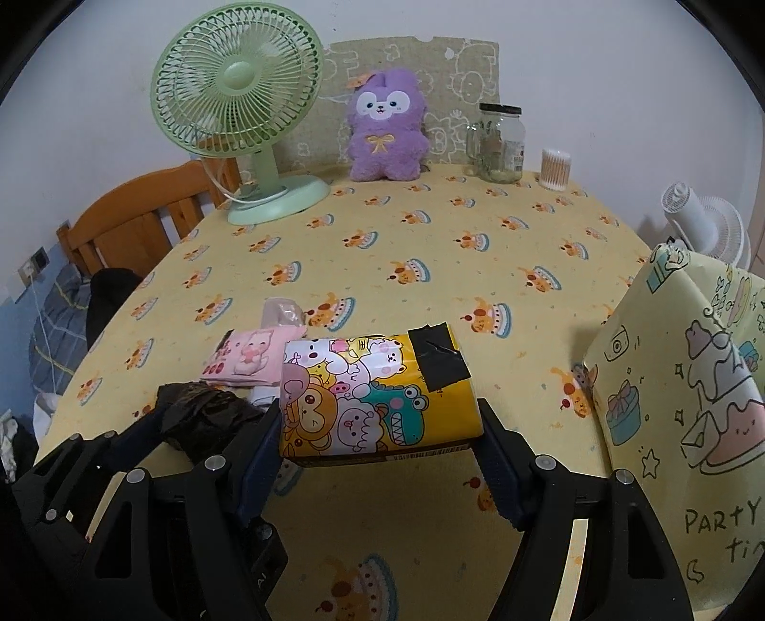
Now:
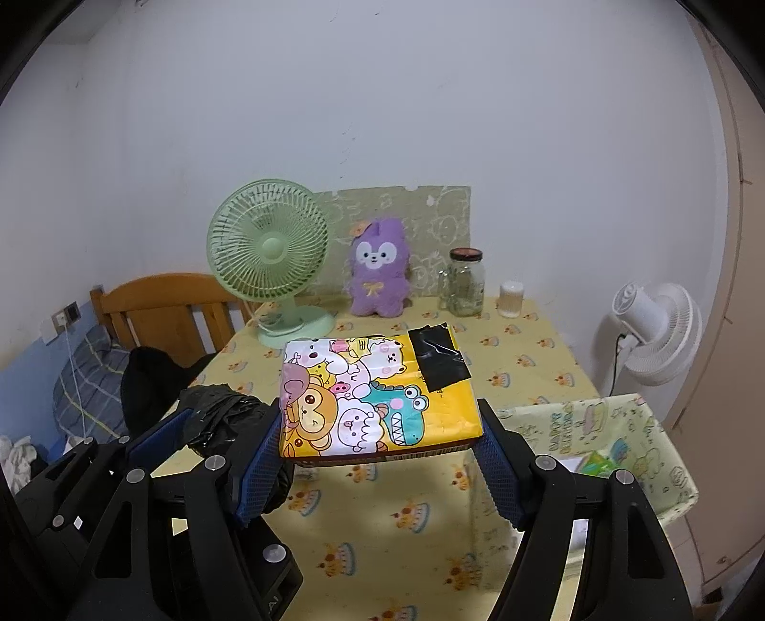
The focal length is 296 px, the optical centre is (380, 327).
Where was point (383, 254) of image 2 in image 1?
[392, 103]
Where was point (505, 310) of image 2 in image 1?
[549, 181]
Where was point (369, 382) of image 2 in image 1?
moved
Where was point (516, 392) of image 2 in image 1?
[599, 267]
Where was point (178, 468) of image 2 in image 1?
[100, 409]
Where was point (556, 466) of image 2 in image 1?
on the gripper
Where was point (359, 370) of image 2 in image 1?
moved
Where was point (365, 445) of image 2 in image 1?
moved
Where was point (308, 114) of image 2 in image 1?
out of view
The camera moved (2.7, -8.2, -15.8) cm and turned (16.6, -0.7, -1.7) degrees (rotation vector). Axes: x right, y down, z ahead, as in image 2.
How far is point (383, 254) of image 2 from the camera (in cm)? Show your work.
In image 1: (392, 103)
Lens distortion: too large to triangulate
Depth ~ 62.0 cm
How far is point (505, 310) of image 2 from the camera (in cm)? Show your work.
In image 1: (549, 181)
Lens distortion: too large to triangulate
Depth ~ 61.8 cm
